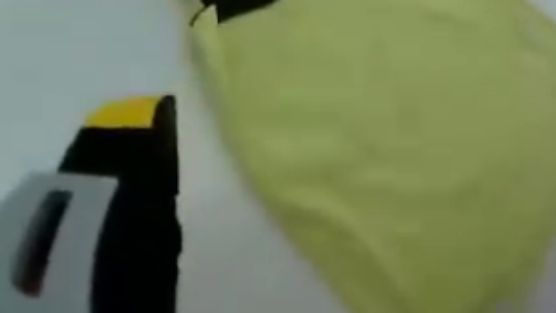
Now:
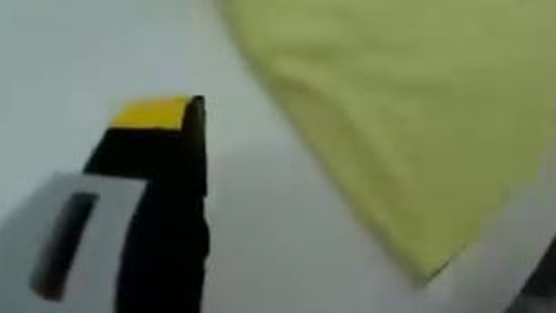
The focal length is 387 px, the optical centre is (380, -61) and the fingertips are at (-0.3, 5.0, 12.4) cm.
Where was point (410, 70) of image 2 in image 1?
[413, 182]
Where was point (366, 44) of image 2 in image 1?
[367, 157]
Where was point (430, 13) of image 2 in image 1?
[432, 115]
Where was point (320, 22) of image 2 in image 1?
[319, 136]
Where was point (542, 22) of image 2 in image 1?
[545, 109]
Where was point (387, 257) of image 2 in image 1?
out of view
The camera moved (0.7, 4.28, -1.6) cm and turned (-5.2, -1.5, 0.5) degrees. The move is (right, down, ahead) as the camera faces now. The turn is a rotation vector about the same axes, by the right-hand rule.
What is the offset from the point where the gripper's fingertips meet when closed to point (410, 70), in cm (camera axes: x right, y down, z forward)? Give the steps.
In image 1: (413, 182)
Lens distortion: too large to triangulate
Depth ≈ 21.1 cm
Right of the camera ≈ 1.7 cm
Down from the camera ≈ 7.5 cm
Offset = (right, down, depth) - fingertips = (1.7, 7.5, 21.1) - (-0.3, 5.0, 12.4) = (2.0, 2.5, 8.7) cm
Would the fingertips close on that exact spot? no
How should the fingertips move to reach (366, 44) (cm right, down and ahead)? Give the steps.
In image 1: (367, 157)
Lens distortion: too large to triangulate
Depth ≈ 21.3 cm
Right of the camera ≈ -0.8 cm
Down from the camera ≈ 6.0 cm
Offset = (right, down, depth) - fingertips = (-0.8, 6.0, 21.3) - (-0.3, 5.0, 12.4) = (-0.5, 1.0, 8.9) cm
Would the fingertips close on that exact spot? no
